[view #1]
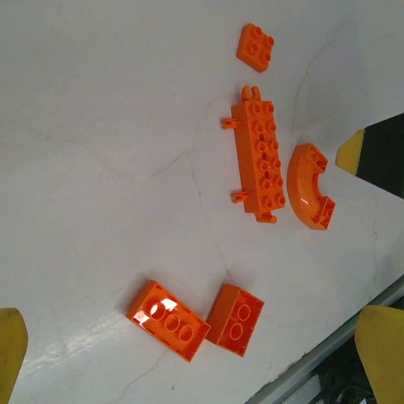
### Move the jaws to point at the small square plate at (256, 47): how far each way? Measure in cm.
In the plane at right angles to the fingers, the tool must move to align with the small square plate at (256, 47) by 6.0 cm right and 6.9 cm up.

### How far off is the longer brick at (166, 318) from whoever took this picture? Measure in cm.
The distance between the camera and the longer brick at (166, 318) comes out to 23.9 cm.

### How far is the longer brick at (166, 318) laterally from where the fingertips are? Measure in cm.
The lateral move that lines the hand up with the longer brick at (166, 318) is 1.6 cm left.

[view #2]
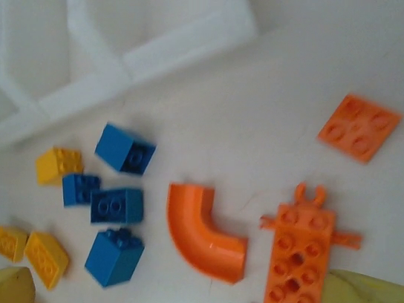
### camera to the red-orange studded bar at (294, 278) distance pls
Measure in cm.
The camera sees the red-orange studded bar at (294, 278) at a depth of 17.7 cm.

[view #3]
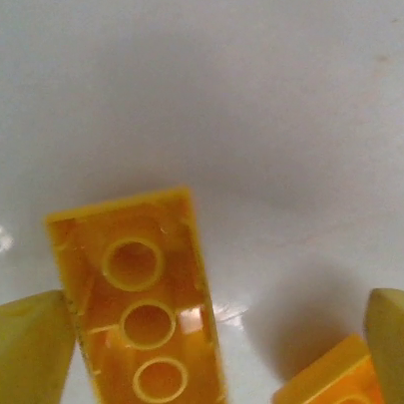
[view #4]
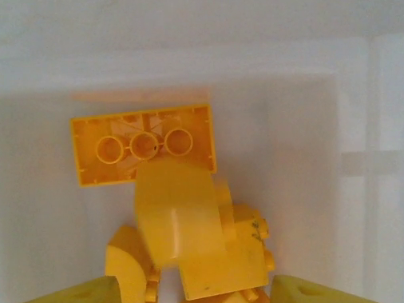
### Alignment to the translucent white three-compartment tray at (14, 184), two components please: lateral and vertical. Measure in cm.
For the TCP to aim directly at the translucent white three-compartment tray at (14, 184), the required in-plane correction is 6.0 cm left and 2.4 cm up.

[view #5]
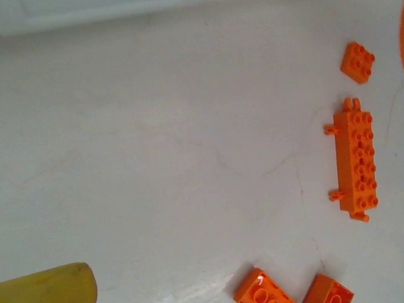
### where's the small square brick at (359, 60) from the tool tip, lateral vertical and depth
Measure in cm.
In the end effector's own frame, reaching the small square brick at (359, 60) takes a move of 10.7 cm right, 2.7 cm up and 25.6 cm forward.

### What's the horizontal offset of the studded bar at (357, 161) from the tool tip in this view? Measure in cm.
With respect to the gripper tips, the lateral displacement of the studded bar at (357, 161) is 10.2 cm right.

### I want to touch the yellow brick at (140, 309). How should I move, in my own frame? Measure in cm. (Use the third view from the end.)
In the end effector's own frame, reaching the yellow brick at (140, 309) takes a move of 1.8 cm left, 0.4 cm up and 0.4 cm back.

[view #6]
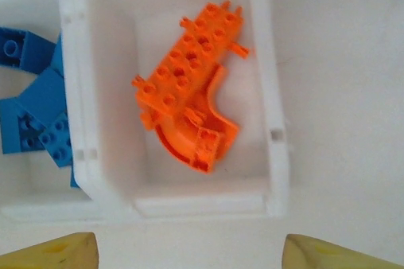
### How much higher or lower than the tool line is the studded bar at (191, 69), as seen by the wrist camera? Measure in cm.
According to the wrist camera, the studded bar at (191, 69) sits relative to the claw's center line at 1.7 cm up.

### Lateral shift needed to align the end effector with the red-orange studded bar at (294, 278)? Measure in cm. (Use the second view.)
The lateral offset of the red-orange studded bar at (294, 278) from the gripper fingertips is 7.2 cm right.

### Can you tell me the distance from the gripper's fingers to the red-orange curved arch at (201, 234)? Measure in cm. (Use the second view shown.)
The separation between the fingertips and the red-orange curved arch at (201, 234) measures 12.7 cm.

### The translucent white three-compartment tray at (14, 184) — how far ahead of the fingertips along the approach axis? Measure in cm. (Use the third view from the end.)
Projected onto the approach axis, the distance from the fingertips to the translucent white three-compartment tray at (14, 184) comes to 2.3 cm.

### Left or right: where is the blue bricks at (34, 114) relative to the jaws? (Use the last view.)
Relative to the end effector, the blue bricks at (34, 114) falls on the left.

